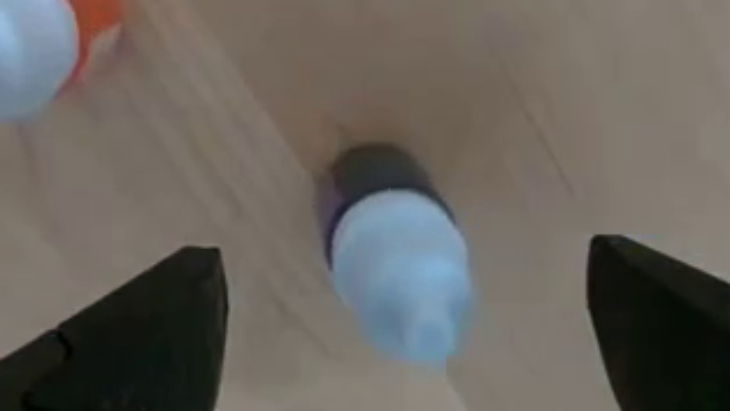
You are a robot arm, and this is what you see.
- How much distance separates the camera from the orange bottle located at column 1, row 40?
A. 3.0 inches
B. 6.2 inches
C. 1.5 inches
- A. 3.0 inches
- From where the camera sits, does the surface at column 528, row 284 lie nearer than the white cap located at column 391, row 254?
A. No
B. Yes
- A. No
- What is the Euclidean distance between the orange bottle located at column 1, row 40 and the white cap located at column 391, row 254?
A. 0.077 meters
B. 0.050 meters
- B. 0.050 meters
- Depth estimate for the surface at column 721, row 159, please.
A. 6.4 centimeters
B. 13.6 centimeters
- B. 13.6 centimeters
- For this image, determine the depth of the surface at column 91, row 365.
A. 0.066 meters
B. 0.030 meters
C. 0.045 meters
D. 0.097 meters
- A. 0.066 meters
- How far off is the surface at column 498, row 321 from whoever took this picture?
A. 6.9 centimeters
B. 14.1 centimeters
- B. 14.1 centimeters
